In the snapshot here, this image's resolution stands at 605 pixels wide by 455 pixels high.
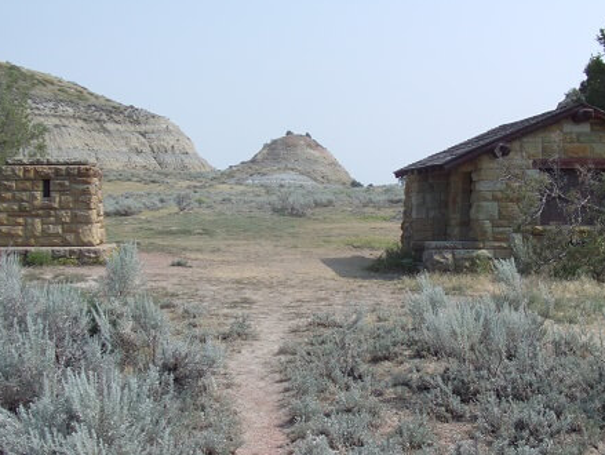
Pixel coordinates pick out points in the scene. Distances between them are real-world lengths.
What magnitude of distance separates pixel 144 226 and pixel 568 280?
54.7 ft

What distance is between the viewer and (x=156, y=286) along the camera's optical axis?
1120 cm

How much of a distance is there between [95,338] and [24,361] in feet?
2.95

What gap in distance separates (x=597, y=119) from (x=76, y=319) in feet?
35.6

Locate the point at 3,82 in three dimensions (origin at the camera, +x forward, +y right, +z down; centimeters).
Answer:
(1621, -688, -334)

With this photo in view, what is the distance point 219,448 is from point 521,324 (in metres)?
3.10

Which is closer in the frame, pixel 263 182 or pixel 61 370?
pixel 61 370

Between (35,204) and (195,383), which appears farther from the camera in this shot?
(35,204)

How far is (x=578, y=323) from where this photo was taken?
7.91m

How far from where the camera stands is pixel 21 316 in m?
6.14

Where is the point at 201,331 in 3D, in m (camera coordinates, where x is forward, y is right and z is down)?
(7.86, -1.14, 1.19)

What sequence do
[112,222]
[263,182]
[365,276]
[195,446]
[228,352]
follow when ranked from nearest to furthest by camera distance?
[195,446] < [228,352] < [365,276] < [112,222] < [263,182]

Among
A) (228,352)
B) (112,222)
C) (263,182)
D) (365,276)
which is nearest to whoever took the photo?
(228,352)

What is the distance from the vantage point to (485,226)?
13331mm

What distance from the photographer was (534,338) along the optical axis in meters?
6.40

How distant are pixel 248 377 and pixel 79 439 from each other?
284 centimetres

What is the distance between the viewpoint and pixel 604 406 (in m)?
5.11

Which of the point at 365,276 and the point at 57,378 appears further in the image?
the point at 365,276

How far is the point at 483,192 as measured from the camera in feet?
44.1

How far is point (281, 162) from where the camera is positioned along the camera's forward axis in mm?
77973

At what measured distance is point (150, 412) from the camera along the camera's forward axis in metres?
5.01

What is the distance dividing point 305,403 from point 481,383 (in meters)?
1.46

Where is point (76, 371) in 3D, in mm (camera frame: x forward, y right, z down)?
(5466, -1780, 1137)
